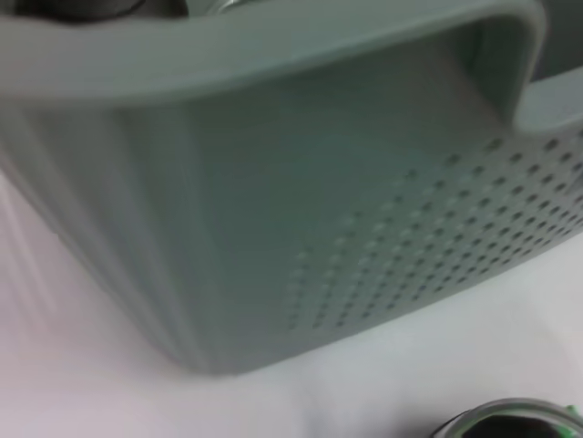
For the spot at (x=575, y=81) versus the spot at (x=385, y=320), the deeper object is the spot at (x=385, y=320).
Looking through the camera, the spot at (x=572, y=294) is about 256 mm away.
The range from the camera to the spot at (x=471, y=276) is 223 mm.
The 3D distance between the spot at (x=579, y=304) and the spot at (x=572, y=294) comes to 5 mm.
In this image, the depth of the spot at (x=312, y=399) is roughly 225 mm.
